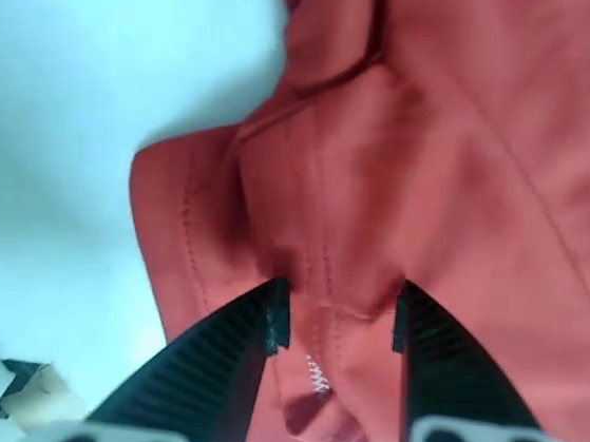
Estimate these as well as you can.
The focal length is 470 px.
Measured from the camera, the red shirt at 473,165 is 12.2 centimetres away.
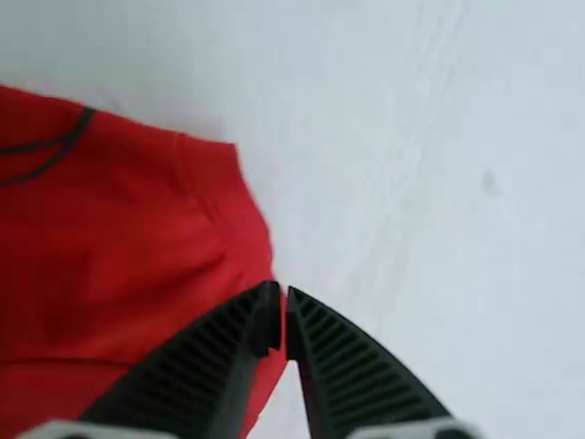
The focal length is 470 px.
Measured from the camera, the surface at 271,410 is 21.2 centimetres away.
